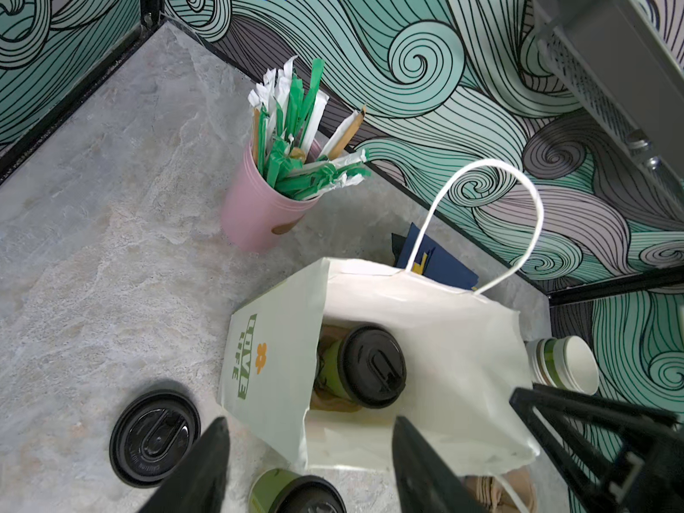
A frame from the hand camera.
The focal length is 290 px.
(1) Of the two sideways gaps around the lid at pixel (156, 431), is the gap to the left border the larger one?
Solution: no
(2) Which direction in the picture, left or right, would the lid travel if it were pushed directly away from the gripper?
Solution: left
